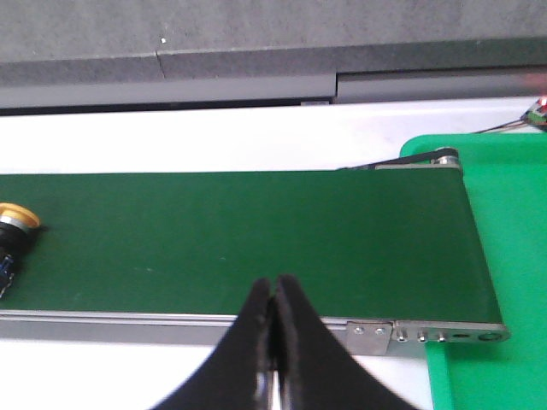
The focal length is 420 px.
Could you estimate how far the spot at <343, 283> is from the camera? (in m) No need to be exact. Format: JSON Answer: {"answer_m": 0.33}
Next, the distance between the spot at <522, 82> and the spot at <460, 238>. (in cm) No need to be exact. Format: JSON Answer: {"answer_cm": 30}
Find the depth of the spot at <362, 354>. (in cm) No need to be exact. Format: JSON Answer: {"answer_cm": 36}
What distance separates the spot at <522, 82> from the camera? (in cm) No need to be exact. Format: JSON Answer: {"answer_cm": 53}
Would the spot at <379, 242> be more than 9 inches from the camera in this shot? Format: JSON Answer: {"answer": true}
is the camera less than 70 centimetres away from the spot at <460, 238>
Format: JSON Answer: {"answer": true}
